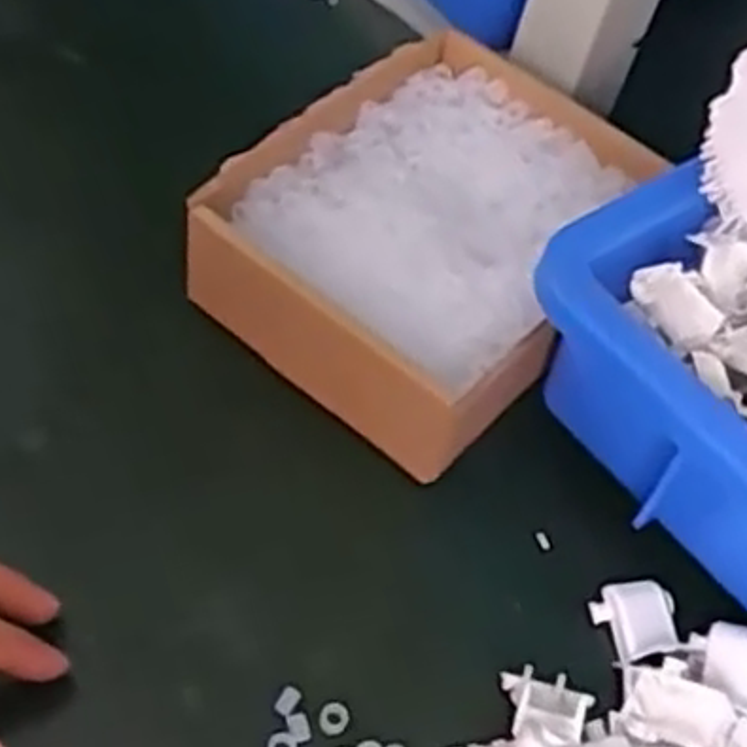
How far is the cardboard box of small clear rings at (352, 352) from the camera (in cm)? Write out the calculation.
Edge pixels: (531, 71), (289, 382)
True span: about 16.3 cm
Span in pixels = sqrt((531 - 289)^2 + (382 - 71)^2) = 394 px
Focal length: about 1210 px
Distance from the camera = focal length * true span / span in pixels = 1210 * 16.3 / 394 = 50.1 cm
